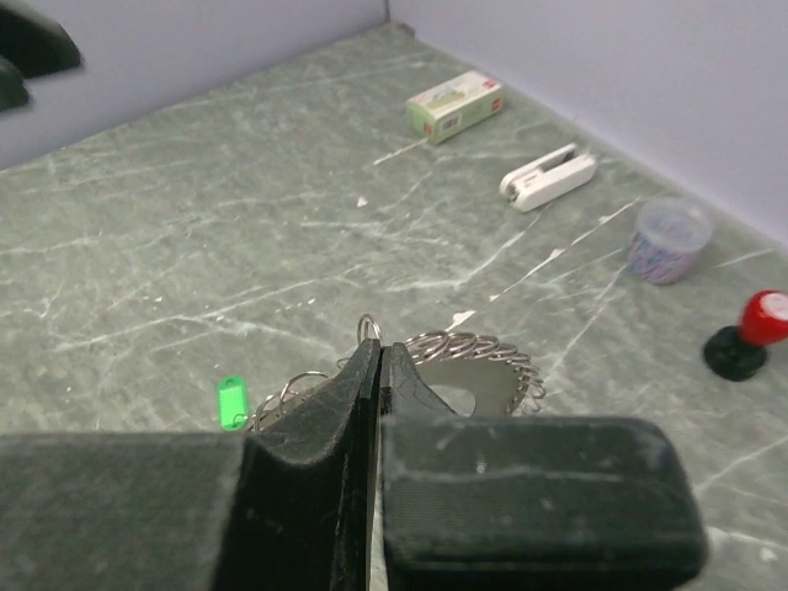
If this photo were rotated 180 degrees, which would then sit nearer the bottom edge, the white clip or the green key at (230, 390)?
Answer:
the white clip
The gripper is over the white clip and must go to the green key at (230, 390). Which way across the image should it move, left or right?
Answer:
left
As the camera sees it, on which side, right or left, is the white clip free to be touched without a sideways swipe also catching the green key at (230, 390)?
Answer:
right
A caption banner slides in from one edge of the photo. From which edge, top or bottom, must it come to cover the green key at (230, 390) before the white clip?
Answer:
bottom
